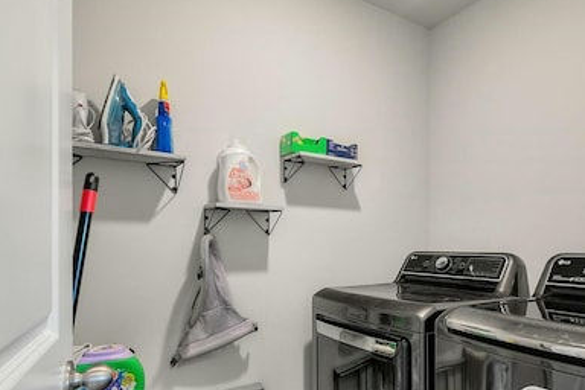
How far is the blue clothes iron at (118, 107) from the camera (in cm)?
149.4
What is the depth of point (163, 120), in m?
1.602
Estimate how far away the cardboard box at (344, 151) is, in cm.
208.7
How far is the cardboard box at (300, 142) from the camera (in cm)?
196.6
